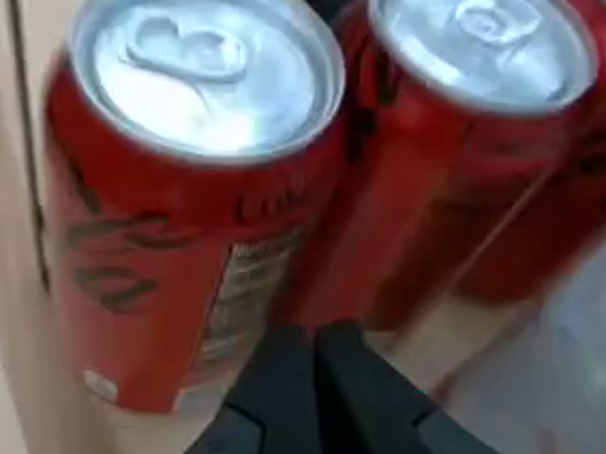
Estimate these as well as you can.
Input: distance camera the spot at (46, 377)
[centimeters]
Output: 25.6
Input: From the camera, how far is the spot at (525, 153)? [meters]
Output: 0.163
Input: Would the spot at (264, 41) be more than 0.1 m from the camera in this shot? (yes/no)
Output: Yes
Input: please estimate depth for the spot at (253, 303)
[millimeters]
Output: 176
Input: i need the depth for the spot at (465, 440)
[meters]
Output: 0.070
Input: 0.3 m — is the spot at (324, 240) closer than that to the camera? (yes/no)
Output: Yes
